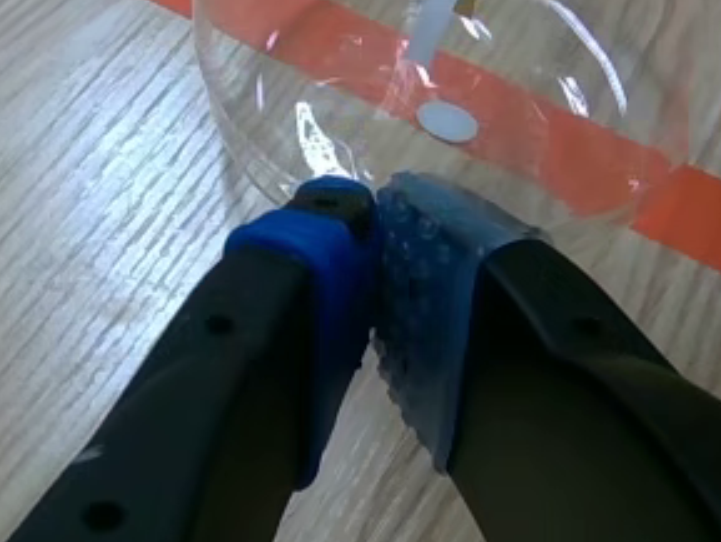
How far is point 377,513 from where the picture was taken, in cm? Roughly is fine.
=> Around 16 centimeters.
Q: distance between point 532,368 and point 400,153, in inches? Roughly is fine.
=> Around 4 inches.
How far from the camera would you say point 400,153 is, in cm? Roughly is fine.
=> Around 22 centimeters.
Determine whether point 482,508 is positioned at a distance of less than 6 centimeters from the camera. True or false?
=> False.
